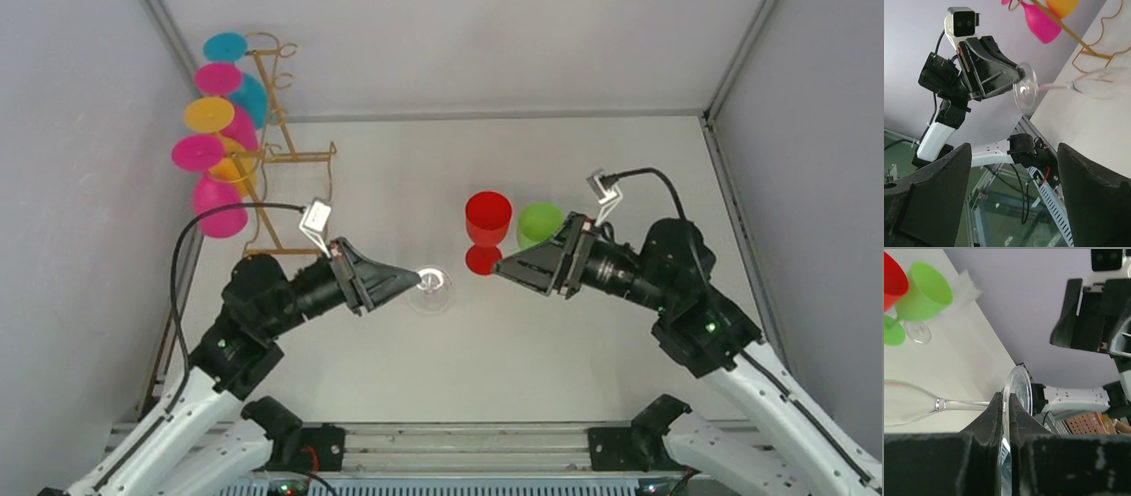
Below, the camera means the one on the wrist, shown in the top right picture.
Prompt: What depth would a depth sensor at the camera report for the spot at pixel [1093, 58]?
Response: roughly 667 mm

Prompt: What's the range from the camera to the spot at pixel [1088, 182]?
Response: roughly 85 mm

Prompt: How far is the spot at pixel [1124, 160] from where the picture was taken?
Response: roughly 442 mm

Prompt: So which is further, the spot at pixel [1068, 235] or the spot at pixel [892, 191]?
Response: the spot at pixel [1068, 235]

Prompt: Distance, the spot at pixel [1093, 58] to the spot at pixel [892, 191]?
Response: roughly 727 mm

